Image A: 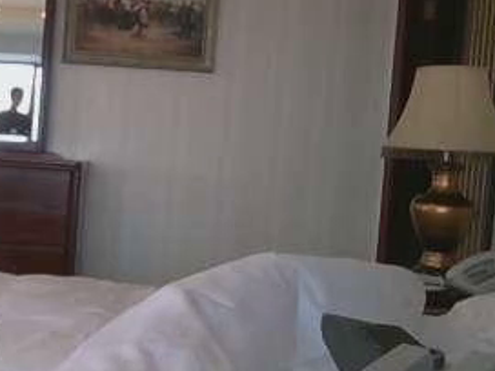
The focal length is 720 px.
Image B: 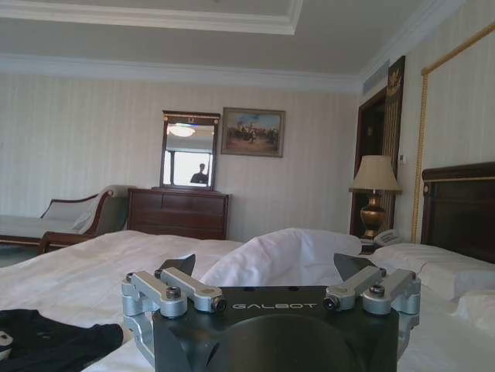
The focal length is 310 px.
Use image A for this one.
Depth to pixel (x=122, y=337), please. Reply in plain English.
Relative to the camera, pixel (x=122, y=337) sits at a depth of 0.44m.

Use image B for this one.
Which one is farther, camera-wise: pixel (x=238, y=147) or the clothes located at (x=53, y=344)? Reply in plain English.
Looking at pixel (x=238, y=147) and the clothes located at (x=53, y=344), the one further back is pixel (x=238, y=147).

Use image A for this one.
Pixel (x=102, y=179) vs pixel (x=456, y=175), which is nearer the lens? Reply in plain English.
Between pixel (x=102, y=179) and pixel (x=456, y=175), the one that comes first in depth is pixel (x=456, y=175).

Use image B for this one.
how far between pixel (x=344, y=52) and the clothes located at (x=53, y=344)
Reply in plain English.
In the real scene, pixel (x=344, y=52) and the clothes located at (x=53, y=344) are separated by 3.54m, point to point.

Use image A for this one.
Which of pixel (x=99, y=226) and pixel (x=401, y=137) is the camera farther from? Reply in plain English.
Seen from the camera, of pixel (x=99, y=226) and pixel (x=401, y=137) the further one is pixel (x=99, y=226).

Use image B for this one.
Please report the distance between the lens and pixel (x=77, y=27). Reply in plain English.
From the lens, pixel (x=77, y=27) is about 3.11m away.

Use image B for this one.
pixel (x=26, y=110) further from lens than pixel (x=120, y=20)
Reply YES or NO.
YES.

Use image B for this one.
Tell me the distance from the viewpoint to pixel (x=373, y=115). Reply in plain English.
The z-distance from the camera to pixel (x=373, y=115) is 3.75m.

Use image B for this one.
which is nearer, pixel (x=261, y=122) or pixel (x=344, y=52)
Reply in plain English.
Weighing pixel (x=261, y=122) against pixel (x=344, y=52) for camera distance, the nearer is pixel (x=344, y=52).

